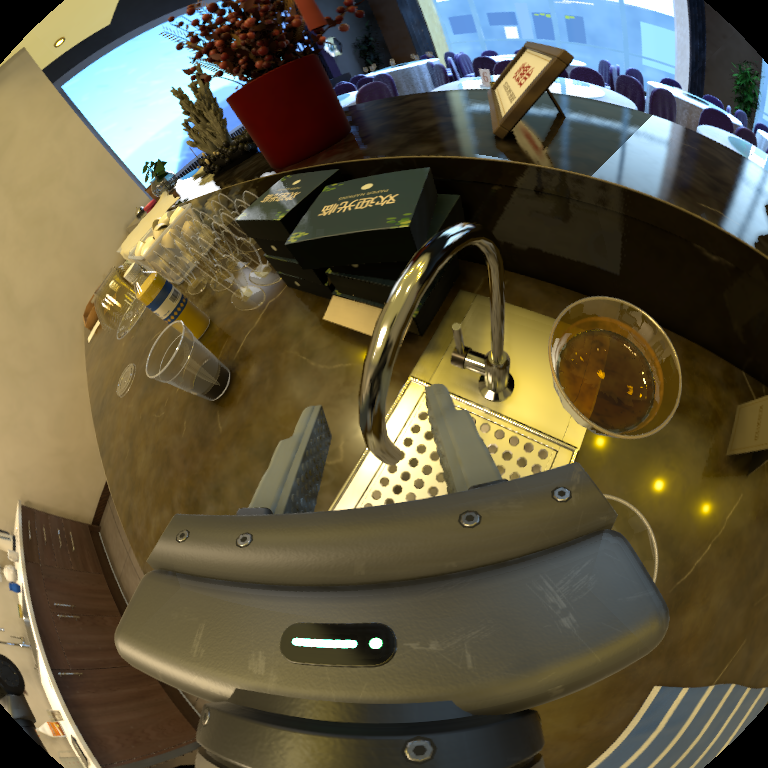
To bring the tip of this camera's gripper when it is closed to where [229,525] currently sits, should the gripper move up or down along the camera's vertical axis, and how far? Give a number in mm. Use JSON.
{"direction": "down", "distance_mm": 21}

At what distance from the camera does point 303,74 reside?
0.259 metres

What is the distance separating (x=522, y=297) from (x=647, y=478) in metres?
0.251

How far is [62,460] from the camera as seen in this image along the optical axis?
1.376 meters

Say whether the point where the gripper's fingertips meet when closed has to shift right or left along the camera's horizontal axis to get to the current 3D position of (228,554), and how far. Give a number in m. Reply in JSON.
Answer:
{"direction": "left", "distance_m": 0.031}

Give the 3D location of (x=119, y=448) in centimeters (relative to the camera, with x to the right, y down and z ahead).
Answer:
(-60.5, 14.7, 49.0)

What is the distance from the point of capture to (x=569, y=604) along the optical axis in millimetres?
31

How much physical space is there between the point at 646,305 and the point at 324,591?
1.317 ft

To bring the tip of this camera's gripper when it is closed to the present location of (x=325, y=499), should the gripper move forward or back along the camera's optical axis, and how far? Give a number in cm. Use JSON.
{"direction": "forward", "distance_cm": 15.1}

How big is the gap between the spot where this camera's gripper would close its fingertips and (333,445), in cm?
19.1

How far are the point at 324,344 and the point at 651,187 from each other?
1.393 feet

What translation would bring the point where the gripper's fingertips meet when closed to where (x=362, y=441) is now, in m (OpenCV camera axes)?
(-0.019, 0.047, 0.167)

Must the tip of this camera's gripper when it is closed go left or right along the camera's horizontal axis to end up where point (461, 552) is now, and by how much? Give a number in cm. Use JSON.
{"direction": "right", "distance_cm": 1.8}

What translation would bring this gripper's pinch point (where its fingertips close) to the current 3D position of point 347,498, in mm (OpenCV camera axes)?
(-34, 104, 143)

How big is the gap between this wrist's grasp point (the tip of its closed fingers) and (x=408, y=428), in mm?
162

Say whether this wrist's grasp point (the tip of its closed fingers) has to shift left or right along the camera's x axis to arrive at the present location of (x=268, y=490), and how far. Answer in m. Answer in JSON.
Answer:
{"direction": "left", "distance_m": 0.035}

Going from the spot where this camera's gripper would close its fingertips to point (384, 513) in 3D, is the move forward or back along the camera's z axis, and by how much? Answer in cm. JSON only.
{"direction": "back", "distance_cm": 9.1}

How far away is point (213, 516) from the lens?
0.217ft

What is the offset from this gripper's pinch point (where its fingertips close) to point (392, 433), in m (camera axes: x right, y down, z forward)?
(0.013, 0.037, 0.159)

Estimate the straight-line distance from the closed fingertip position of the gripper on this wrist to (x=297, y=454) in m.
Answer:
0.052
